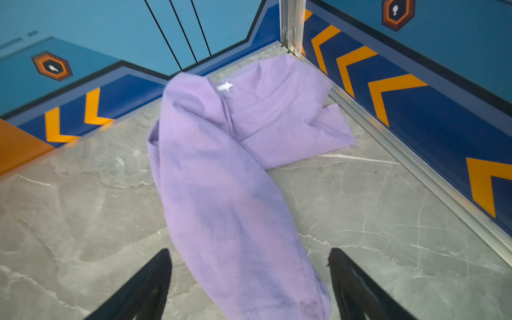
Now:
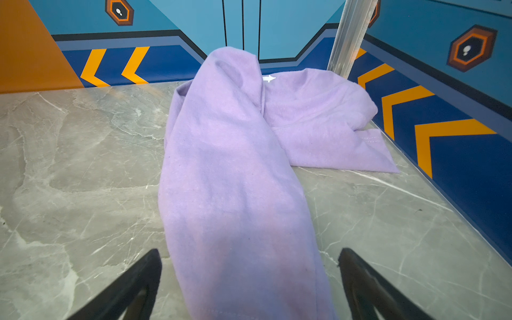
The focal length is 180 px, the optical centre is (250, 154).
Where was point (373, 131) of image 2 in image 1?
[332, 107]
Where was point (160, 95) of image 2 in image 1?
[132, 134]
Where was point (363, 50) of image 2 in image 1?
[309, 12]
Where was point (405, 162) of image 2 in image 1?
[361, 128]
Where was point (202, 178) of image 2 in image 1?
[200, 217]
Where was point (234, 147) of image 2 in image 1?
[217, 179]
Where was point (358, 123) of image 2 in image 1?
[314, 114]
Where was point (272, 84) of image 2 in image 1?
[232, 92]
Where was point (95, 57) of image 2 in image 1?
[51, 118]
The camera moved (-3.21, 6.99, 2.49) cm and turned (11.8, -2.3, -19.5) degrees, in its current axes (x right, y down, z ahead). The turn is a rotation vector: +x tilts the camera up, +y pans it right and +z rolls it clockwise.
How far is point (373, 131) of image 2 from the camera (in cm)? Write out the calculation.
Match in image 1: (332, 107)
Lens distortion: small
With the camera's turn undone = (332, 107) rotated by (-11.8, 2.3, 19.5) degrees = (344, 175)
Shift in y = 175 - 131 = 44 px
Pixels from centre = 175 - 154 = 21 px
Depth = (focal length * move down - pixels from centre * move ahead) / shift = (180 * 6.99 - 21 * 2.49) / 44 = (1258.2 - 52.29) / 44 = 1205.91 / 44 = 27.4 cm
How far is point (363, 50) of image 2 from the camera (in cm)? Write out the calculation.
Match in image 1: (309, 12)
Lens distortion: small, but non-square pixels can throw off triangulation
Depth by eye ≈ 38.5 cm
